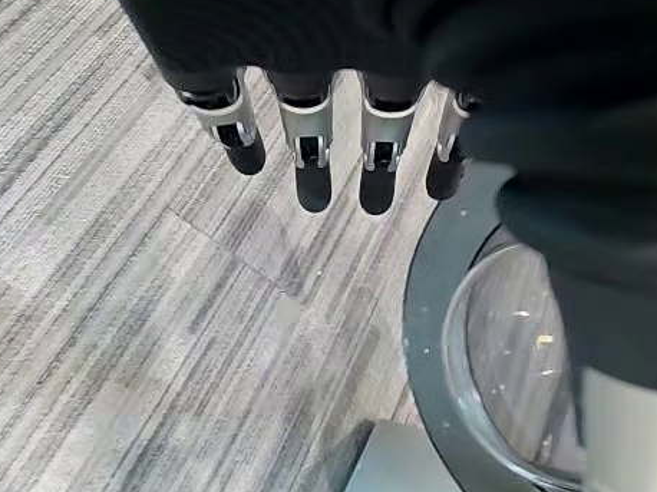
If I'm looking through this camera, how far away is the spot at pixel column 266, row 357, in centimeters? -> 61.0 centimeters
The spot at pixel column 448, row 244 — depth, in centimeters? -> 45.4 centimeters
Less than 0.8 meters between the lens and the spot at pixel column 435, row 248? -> Yep
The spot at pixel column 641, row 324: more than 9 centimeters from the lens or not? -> Nope
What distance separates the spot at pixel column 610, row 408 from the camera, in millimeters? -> 67 millimeters
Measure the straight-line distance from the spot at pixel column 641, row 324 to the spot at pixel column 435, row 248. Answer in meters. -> 0.422 meters
